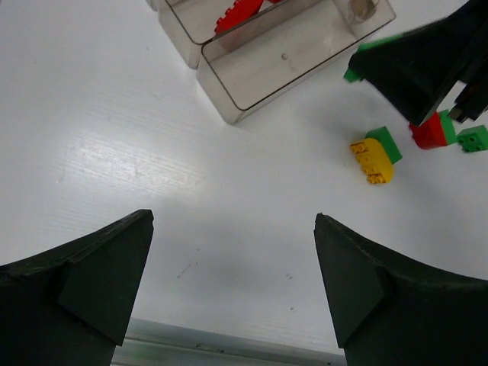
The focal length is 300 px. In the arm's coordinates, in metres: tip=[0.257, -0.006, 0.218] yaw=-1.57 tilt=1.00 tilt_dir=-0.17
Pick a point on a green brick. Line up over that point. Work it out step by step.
Green brick: pixel (380, 133)
Going straight down, the gripper lands at: (194, 216)
Offset right in the image ≈ 0.226 m
Offset up in the image ≈ 0.104 m
Image right, in the arm's axes = (cos(yaw), sin(yaw)) = (cos(-1.57), sin(-1.57)) = (0.001, -1.000)
Image up, in the arm's axes = (-sin(yaw), cos(yaw)) = (1.000, 0.001)
Move = offset right * image right + offset up * image up = 0.226 * (0.001, -1.000) + 0.104 * (1.000, 0.001) = (0.104, -0.226) m
New position = tip + move = (0.257, -0.006) + (0.104, -0.226) = (0.361, -0.232) m
Length of the move = sqrt(0.104^2 + (-0.226)^2) = 0.249 m
Already lined up (within 0.02 m)? 0.249 >= 0.02, so no
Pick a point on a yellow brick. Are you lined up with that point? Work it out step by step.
Yellow brick: pixel (370, 152)
Going straight down, the gripper lands at: (194, 216)
Offset right in the image ≈ 0.212 m
Offset up in the image ≈ 0.079 m
Image right, in the arm's axes = (cos(yaw), sin(yaw)) = (cos(-1.57), sin(-1.57)) = (0.001, -1.000)
Image up, in the arm's axes = (-sin(yaw), cos(yaw)) = (1.000, 0.001)
Move = offset right * image right + offset up * image up = 0.212 * (0.001, -1.000) + 0.079 * (1.000, 0.001) = (0.079, -0.212) m
New position = tip + move = (0.257, -0.006) + (0.079, -0.212) = (0.336, -0.218) m
Length of the move = sqrt(0.079^2 + (-0.212)^2) = 0.226 m
Lined up (within 0.02 m)? 0.226 >= 0.02, so no
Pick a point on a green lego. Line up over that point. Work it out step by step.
Green lego: pixel (473, 139)
Going straight down, the gripper lands at: (194, 216)
Offset right in the image ≈ 0.384 m
Offset up in the image ≈ 0.109 m
Image right, in the arm's axes = (cos(yaw), sin(yaw)) = (cos(-1.57), sin(-1.57)) = (0.001, -1.000)
Image up, in the arm's axes = (-sin(yaw), cos(yaw)) = (1.000, 0.001)
Move = offset right * image right + offset up * image up = 0.384 * (0.001, -1.000) + 0.109 * (1.000, 0.001) = (0.109, -0.384) m
New position = tip + move = (0.257, -0.006) + (0.109, -0.384) = (0.366, -0.390) m
Length of the move = sqrt(0.109^2 + (-0.384)^2) = 0.399 m
Already lined up (within 0.02 m)? 0.399 >= 0.02, so no
